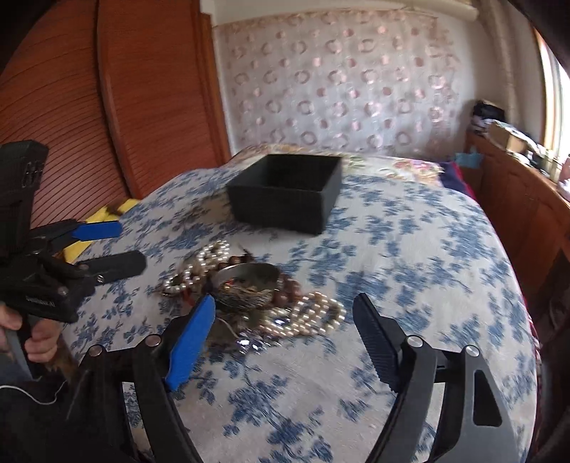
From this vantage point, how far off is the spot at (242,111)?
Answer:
The scene depth at the spot at (242,111) is 2035 mm.
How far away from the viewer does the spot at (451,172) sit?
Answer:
The z-distance from the camera to the spot at (451,172) is 994 mm.
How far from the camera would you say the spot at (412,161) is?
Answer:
The estimated depth of the spot at (412,161) from the camera is 1162 mm.
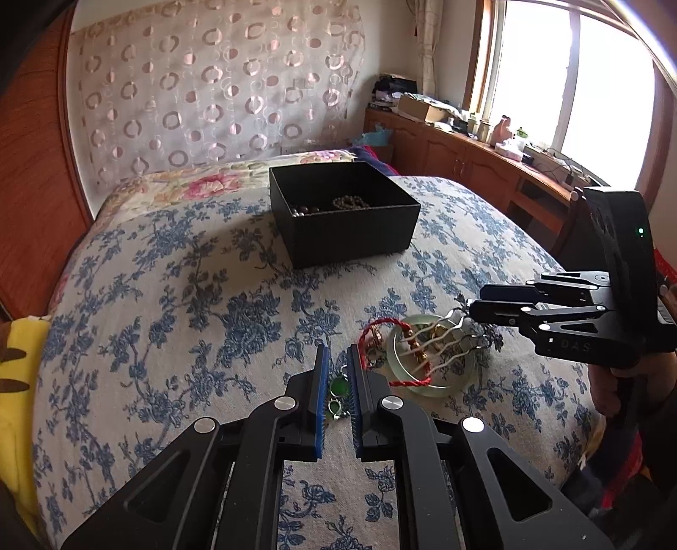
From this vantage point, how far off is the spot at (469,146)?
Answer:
The scene depth at the spot at (469,146) is 1210 mm.
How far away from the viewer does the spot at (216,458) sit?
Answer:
The z-distance from the camera to the spot at (216,458) is 54 mm.
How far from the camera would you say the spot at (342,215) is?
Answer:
The estimated depth of the spot at (342,215) from the camera is 211 mm.
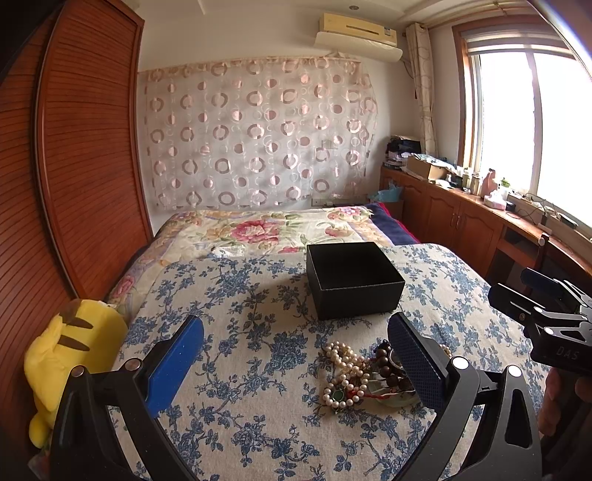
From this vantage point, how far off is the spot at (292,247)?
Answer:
The scene depth at the spot at (292,247) is 1100 mm.
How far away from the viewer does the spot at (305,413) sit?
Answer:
The z-distance from the camera to the spot at (305,413) is 193 mm.
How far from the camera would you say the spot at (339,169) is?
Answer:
The estimated depth of the spot at (339,169) from the camera is 2128 mm.
